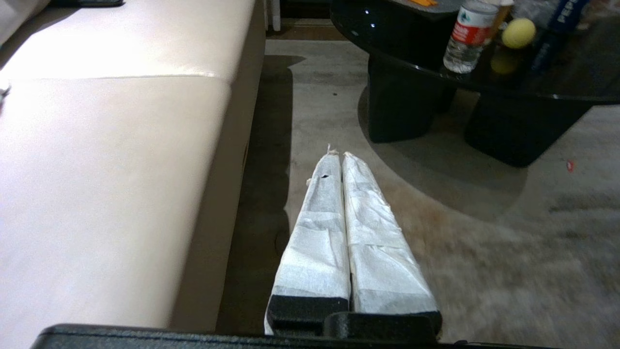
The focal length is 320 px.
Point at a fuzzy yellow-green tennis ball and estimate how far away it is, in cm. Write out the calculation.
Position in the image: (517, 37)
Edges: (507, 26), (530, 41)
Size in the image = sqrt((530 - 507)^2 + (41 - 26)^2) = 27 px
Actual size ≈ 6.4 cm
Distance = focal length * actual size / size in the image = 320 * 6.4 / 27 = 75.9 cm
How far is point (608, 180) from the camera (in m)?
1.052
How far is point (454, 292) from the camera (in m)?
0.774
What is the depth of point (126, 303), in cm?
30.8
